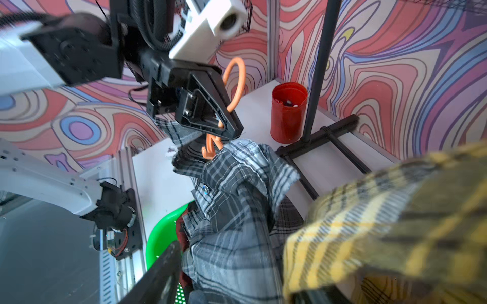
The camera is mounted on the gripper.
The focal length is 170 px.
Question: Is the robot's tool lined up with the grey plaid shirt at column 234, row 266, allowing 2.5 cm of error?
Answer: no

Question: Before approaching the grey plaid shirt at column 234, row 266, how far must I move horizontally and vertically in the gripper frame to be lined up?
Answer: left 0.2 cm and down 5.5 cm

